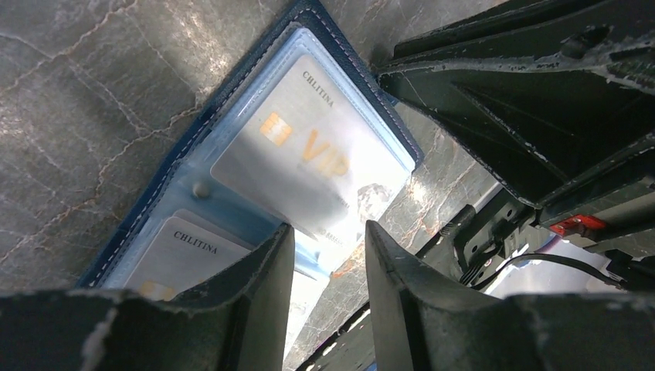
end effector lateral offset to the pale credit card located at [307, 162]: 0.8 centimetres to the left
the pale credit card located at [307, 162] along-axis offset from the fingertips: 1.3 centimetres
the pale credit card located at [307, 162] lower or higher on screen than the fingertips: higher
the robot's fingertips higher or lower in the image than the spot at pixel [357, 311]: higher
